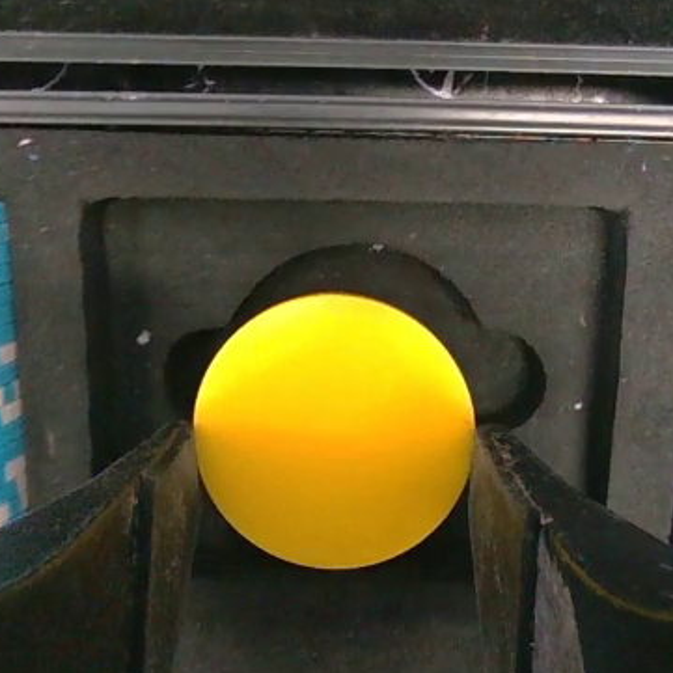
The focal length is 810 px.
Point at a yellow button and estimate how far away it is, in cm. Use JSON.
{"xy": [332, 409], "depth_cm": 13.3}
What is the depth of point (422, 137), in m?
0.130
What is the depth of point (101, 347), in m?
0.142
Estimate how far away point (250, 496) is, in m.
0.137
